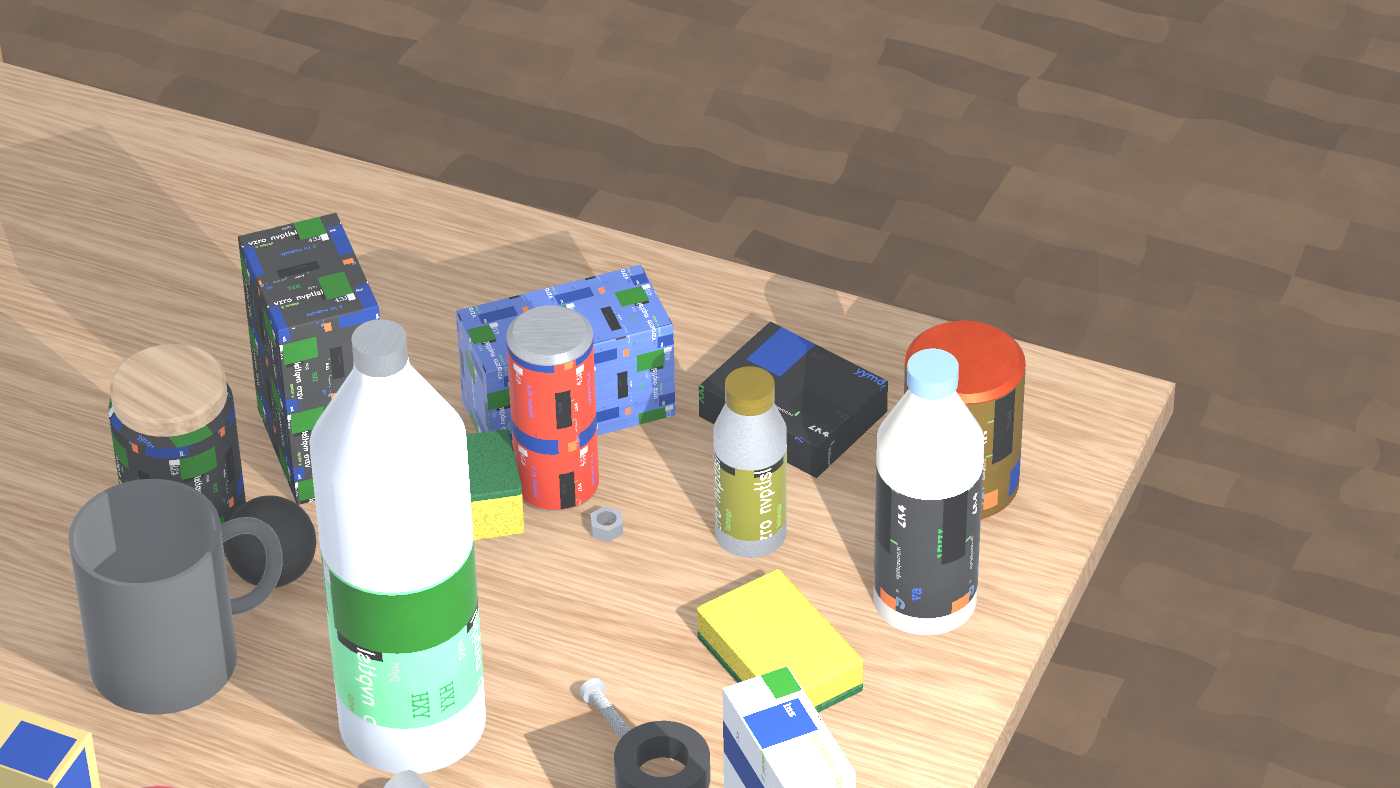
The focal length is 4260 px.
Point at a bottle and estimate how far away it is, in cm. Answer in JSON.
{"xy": [928, 502], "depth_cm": 251.3}
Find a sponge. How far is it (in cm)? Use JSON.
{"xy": [778, 638], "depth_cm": 255.4}
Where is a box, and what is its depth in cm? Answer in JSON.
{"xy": [806, 395], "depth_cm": 270.5}
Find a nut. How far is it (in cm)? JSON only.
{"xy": [606, 517], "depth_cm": 266.2}
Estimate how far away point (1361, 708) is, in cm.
375.0
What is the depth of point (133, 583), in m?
2.48
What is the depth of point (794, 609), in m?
2.57
